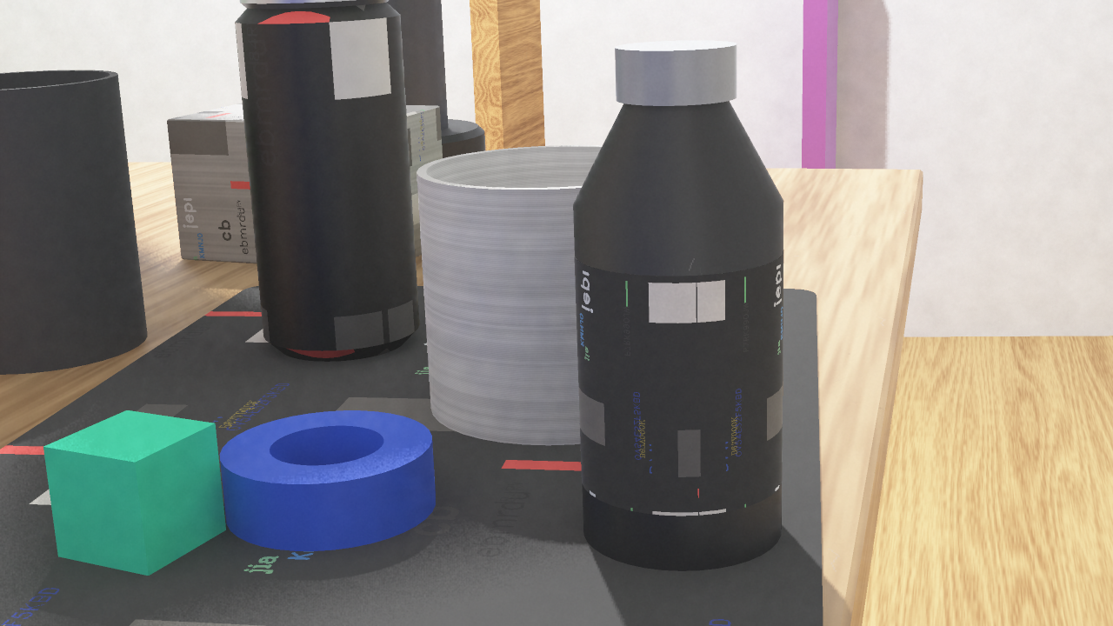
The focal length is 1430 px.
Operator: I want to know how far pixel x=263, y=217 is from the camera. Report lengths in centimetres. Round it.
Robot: Around 54 cm.
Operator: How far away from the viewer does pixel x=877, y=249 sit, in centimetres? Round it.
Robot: Around 71 cm.
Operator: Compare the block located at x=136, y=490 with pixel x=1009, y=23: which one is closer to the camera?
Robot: The block located at x=136, y=490.
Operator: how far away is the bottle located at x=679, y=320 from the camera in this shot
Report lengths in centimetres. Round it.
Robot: Around 34 cm.
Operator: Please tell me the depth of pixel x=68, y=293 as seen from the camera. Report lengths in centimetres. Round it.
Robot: Around 55 cm.
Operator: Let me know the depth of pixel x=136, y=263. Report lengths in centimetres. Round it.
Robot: Around 58 cm.
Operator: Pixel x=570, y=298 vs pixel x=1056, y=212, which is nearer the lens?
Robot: Pixel x=570, y=298.
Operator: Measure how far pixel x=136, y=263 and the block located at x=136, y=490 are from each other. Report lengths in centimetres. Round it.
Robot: Around 24 cm.
